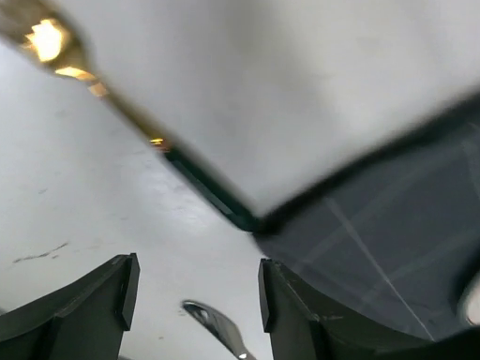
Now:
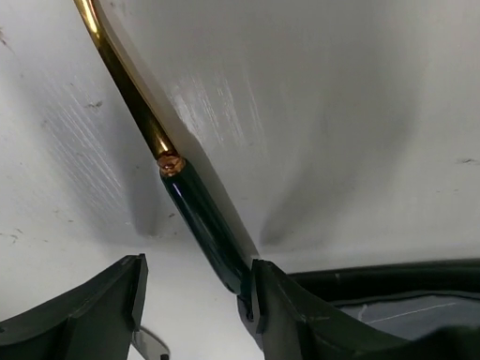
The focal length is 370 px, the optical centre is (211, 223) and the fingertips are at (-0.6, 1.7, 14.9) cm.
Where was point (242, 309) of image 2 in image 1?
[261, 245]
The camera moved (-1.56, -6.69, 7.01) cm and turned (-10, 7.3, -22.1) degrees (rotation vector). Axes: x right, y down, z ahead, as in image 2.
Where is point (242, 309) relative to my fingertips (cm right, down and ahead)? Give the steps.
Match in image 1: (261, 245)
Lens distortion: small
Without the rotation = (261, 245) rotated by (10, -7.3, 22.1) degrees = (215, 190)
Parallax in y = 190 - 309 = -119 px
Pixels from centre = 190 - 223 = -33 px
Depth = (focal length * move down - pixels from centre * move ahead) / parallax = (370 * (-6.69) - (-33) * 7.01) / (-119) = (-2475.3 - (-231.33)) / (-119) = -2243.97 / (-119) = 18.9 cm
Right of the camera = (x - centre x) * depth / focal length = (242 - 211) * 18.9 / 370 = 1.6 cm
Down from the camera = (y - centre y) * depth / focal length = (309 - 223) * 18.9 / 370 = 4.4 cm
Offset = (right, down, depth) - fingertips = (1.6, 4.4, 18.9) - (-0.6, 1.7, 14.9) = (2.2, 2.7, 4.0) cm
Between the fingers? no
